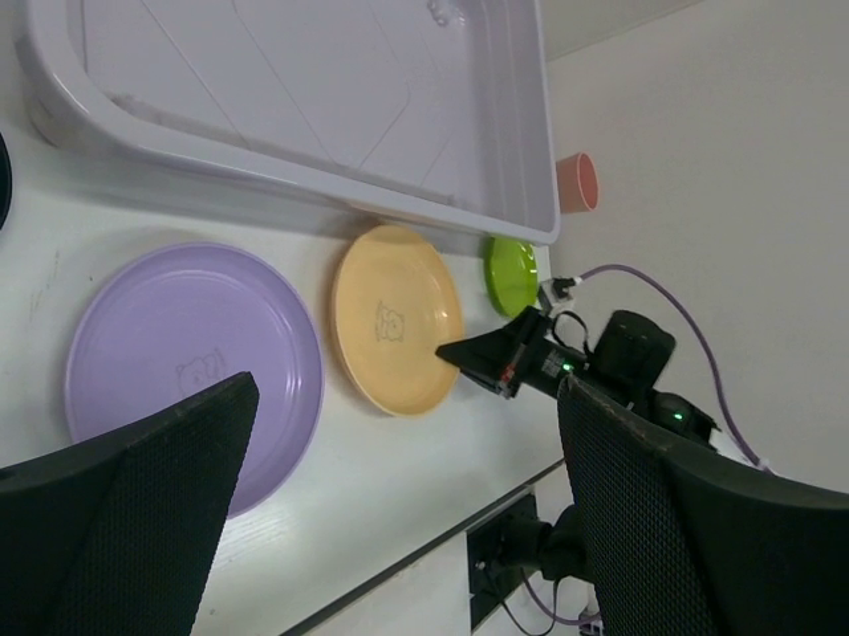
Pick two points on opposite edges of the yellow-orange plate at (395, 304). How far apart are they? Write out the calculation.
Real size ~ 20.2 cm
Opposite edges: (382, 226), (413, 415)
Apparent size = sqrt((413 - 382)**2 + (415 - 226)**2) = 192 px
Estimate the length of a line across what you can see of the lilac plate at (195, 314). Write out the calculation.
Real size ~ 19.7 cm
Opposite edges: (86, 312), (315, 421)
Apparent size = sqrt((315 - 86)**2 + (421 - 312)**2) = 254 px
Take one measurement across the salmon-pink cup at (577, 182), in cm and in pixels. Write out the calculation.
Real size ~ 7.9 cm
Opposite edges: (575, 156), (581, 211)
Apparent size = sqrt((581 - 575)**2 + (211 - 156)**2) = 55 px
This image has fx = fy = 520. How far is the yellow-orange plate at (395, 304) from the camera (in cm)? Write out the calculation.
Depth = focal length * real size / apparent size = 520 * 20.2 / 192 = 54.7 cm
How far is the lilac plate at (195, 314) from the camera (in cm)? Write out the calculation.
Depth = focal length * real size / apparent size = 520 * 19.7 / 254 = 40.3 cm
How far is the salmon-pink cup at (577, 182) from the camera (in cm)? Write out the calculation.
Depth = focal length * real size / apparent size = 520 * 7.9 / 55 = 74.7 cm
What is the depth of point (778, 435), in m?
0.775
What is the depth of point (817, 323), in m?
0.743
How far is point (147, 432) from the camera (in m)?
0.097
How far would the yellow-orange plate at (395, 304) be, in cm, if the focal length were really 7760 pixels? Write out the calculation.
Depth = focal length * real size / apparent size = 7760 * 20.2 / 192 = 816.4 cm
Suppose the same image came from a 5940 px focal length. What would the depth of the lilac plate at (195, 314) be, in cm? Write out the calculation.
Depth = focal length * real size / apparent size = 5940 * 19.7 / 254 = 460.7 cm
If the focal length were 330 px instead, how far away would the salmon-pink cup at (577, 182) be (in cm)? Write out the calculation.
Depth = focal length * real size / apparent size = 330 * 7.9 / 55 = 47.4 cm
